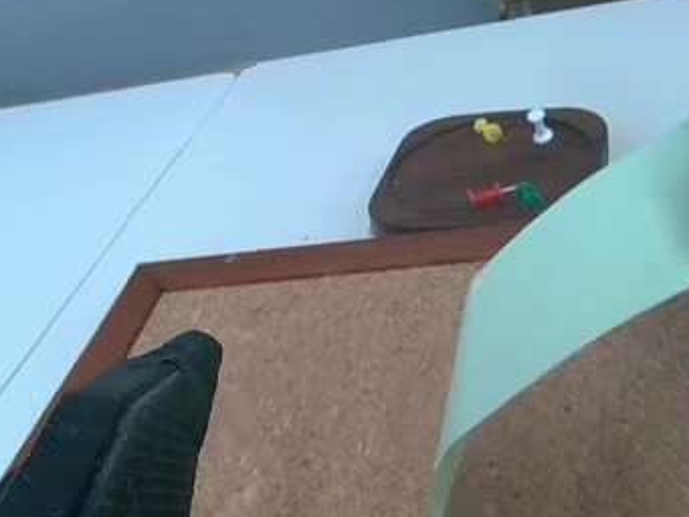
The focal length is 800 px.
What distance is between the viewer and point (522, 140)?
33.4cm

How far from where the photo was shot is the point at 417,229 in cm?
29.5

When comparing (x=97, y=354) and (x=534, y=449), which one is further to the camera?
(x=97, y=354)

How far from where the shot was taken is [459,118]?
364 millimetres

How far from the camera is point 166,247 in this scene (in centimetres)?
35.9

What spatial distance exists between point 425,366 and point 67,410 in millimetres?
161

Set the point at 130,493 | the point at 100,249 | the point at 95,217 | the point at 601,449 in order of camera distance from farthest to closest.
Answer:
the point at 95,217 → the point at 100,249 → the point at 601,449 → the point at 130,493

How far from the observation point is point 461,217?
292mm

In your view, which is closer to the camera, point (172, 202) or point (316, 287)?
point (316, 287)

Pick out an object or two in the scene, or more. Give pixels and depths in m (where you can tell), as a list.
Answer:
- brown tray [427, 182]: 0.325 m
- green note [588, 265]

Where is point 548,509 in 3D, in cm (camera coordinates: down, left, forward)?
(5.8, -4.7, 17.8)

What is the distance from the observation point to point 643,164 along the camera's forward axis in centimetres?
12.7

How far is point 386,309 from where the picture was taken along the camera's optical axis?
256 millimetres

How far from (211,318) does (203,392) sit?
0.18 m

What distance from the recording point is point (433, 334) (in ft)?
0.79

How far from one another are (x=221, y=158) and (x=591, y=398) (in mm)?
275

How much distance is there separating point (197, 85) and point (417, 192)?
269 mm

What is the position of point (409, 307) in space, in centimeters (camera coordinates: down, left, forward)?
(1.6, -2.1, 25.4)
